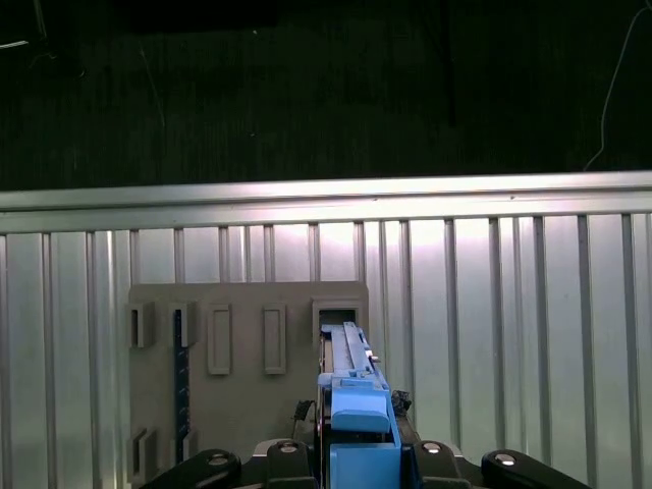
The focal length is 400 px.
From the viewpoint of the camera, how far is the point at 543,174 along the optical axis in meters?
0.352

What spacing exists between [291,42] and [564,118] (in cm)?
83.8

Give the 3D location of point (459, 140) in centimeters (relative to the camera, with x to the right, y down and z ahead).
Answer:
(39.0, -31.9, 117.5)

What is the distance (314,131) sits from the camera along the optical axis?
1.178 metres

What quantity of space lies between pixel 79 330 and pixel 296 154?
2.976ft

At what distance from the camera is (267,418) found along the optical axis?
33.9cm

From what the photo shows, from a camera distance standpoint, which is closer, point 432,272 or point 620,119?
point 432,272

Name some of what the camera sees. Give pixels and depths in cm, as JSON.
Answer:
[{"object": "disk", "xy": [357, 403], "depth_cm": 12.3}, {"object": "slatted table", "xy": [508, 335], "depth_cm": 35.2}]

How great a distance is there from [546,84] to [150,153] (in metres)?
1.190

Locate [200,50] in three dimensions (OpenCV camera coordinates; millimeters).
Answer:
(-375, -591, 1187)

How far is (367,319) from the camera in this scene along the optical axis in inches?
13.54

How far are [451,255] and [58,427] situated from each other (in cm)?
37.7

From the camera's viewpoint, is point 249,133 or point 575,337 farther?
point 249,133

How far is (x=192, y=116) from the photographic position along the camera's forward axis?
118.4cm

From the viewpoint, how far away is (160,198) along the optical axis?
350mm

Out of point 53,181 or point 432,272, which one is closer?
point 432,272

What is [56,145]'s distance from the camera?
1.190 m

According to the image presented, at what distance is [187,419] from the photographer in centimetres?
33.7
